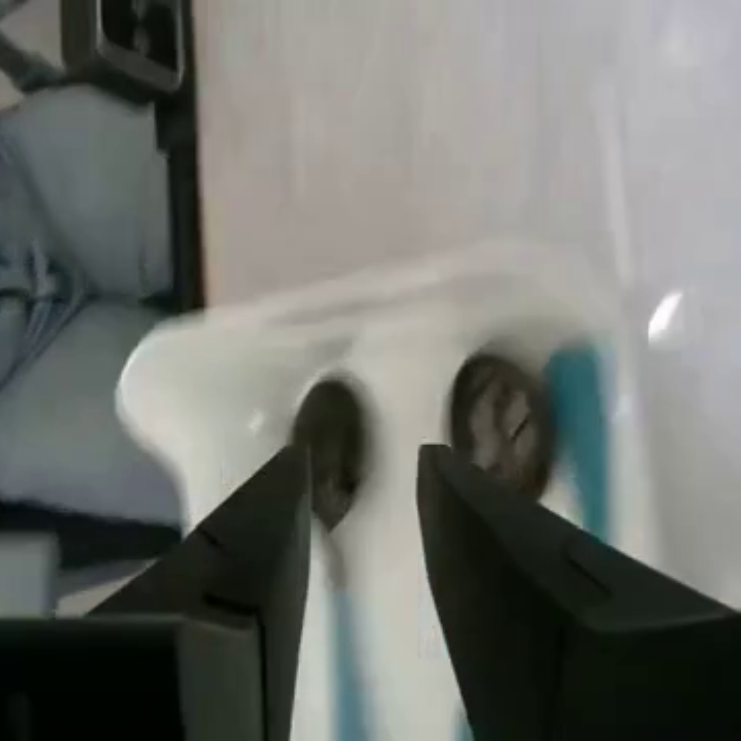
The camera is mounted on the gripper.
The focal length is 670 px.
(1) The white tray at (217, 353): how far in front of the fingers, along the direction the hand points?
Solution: 3.7 inches more.
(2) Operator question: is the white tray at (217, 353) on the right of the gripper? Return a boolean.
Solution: False
